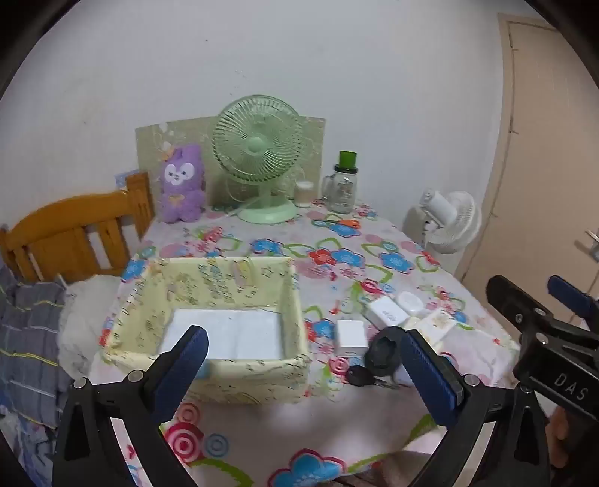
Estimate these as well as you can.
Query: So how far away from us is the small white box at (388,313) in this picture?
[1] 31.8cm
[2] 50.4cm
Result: [1] 31.8cm
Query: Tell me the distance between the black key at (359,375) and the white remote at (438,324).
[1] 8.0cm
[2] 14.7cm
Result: [2] 14.7cm
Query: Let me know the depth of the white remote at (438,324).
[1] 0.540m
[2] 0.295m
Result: [2] 0.295m
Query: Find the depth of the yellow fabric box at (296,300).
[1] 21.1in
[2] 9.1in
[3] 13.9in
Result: [2] 9.1in
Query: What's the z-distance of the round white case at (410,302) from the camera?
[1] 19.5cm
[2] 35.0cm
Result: [2] 35.0cm
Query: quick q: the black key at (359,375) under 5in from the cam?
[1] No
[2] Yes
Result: [1] No
